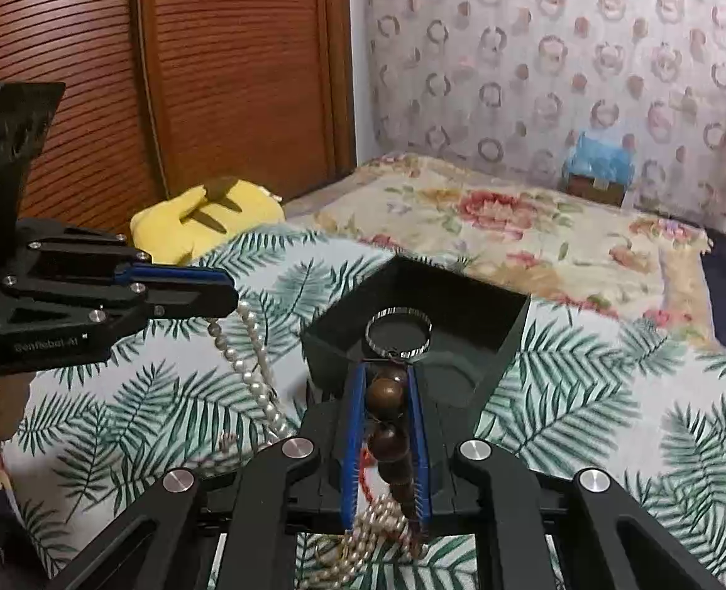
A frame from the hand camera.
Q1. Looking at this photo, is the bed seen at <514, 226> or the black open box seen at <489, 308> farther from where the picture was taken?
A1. the bed

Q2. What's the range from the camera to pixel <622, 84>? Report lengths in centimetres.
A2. 140.1 centimetres

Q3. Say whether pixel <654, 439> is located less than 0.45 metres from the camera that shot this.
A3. yes

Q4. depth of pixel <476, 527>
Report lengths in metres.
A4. 0.066 metres

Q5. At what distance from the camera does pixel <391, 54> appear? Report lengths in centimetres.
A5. 197.3 centimetres

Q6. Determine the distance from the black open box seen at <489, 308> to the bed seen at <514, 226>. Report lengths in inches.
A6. 35.4 inches

